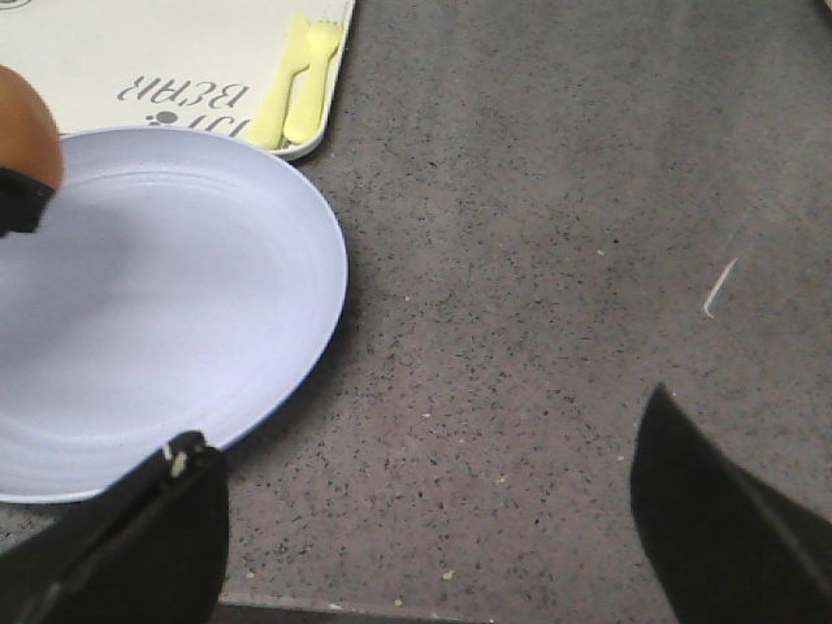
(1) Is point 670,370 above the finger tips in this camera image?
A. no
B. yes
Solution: B
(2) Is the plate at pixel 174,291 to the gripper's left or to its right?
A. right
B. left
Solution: B
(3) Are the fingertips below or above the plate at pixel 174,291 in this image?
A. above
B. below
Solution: B
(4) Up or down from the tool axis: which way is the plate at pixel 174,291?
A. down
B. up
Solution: A
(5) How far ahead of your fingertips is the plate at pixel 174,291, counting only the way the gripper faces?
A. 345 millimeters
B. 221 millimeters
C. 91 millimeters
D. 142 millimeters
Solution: B
